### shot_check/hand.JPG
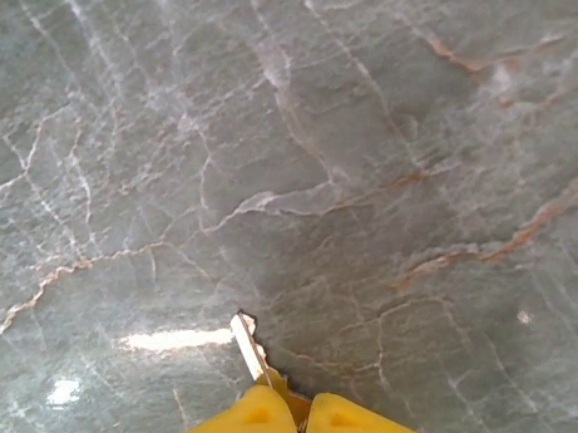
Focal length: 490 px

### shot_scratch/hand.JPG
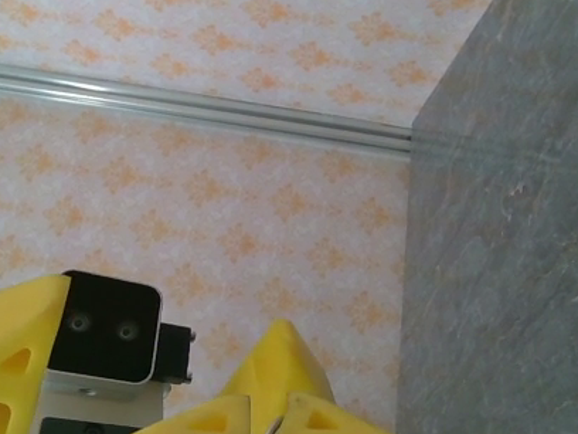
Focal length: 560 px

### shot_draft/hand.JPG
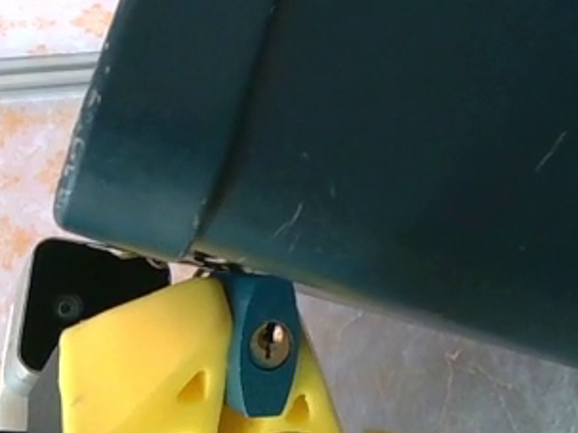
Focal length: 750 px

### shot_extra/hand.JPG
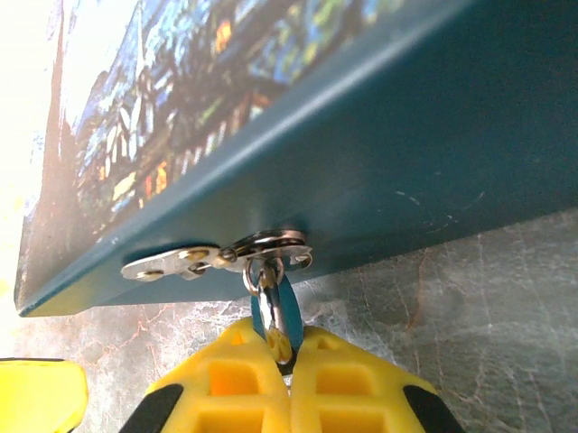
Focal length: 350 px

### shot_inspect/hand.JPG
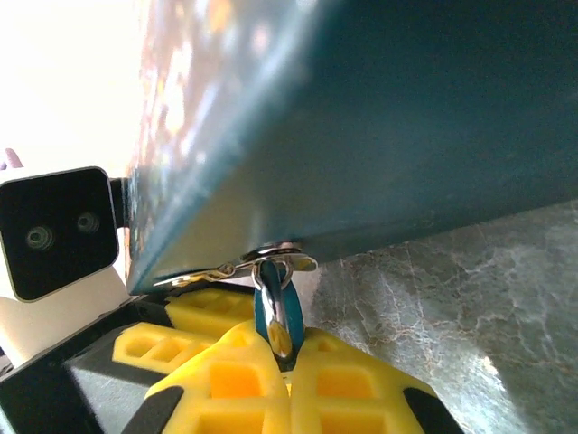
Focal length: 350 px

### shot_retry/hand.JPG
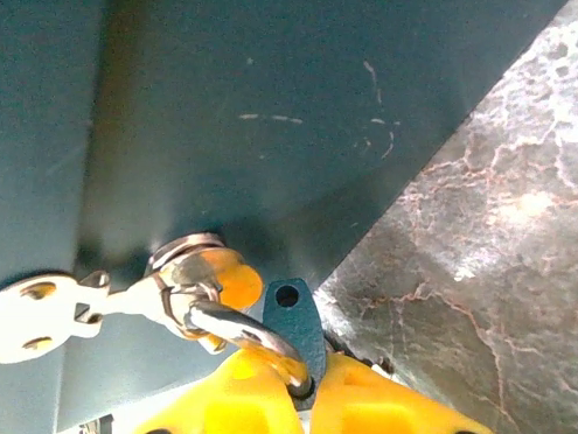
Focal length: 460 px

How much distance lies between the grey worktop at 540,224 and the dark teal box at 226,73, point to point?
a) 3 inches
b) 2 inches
b
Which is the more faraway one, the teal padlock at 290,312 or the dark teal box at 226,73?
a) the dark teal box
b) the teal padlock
b
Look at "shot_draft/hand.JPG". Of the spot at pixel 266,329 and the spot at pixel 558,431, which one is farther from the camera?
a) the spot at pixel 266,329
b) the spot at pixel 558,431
b
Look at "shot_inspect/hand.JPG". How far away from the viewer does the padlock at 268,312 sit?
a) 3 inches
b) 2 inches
a
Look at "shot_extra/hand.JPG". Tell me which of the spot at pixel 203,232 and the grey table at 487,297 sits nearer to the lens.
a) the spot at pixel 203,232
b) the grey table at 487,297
a
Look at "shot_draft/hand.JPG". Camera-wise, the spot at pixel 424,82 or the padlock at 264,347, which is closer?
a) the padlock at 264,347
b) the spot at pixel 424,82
b
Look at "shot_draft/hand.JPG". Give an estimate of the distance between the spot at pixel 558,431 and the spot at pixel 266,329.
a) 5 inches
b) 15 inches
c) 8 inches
a
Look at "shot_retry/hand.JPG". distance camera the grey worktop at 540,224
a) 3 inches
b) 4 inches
a
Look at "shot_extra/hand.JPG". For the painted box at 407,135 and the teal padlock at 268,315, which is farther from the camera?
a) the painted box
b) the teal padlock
b
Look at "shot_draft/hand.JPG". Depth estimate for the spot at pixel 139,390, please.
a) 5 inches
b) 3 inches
a
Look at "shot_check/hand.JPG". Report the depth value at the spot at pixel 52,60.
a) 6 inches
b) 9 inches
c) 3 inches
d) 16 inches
c
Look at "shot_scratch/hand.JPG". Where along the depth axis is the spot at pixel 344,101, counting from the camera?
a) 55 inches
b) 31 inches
b
